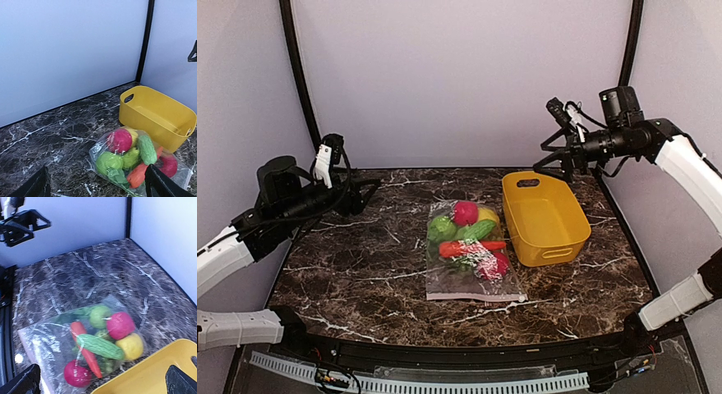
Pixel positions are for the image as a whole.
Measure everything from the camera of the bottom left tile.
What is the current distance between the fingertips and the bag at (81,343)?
26.9 centimeters away.

